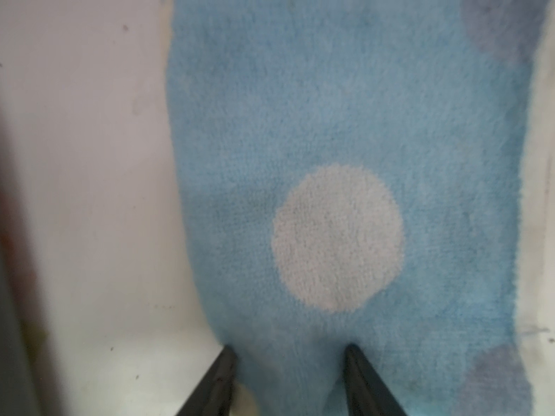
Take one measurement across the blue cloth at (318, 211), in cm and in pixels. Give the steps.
Real span ≈ 12.7 cm
Opposite edges: (183, 211), (518, 211)
Span in the image = 518 − 183 = 335 px
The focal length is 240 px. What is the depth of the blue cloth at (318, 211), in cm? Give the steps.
Distance = focal length × real span / span in the image = 240 × 12.7 / 335 = 9.1 cm
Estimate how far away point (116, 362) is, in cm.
9.8
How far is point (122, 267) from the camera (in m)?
0.093
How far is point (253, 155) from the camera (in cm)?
8.6
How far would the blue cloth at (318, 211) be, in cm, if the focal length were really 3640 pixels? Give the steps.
Distance = focal length × real span / span in the image = 3640 × 12.7 / 335 = 138.0 cm
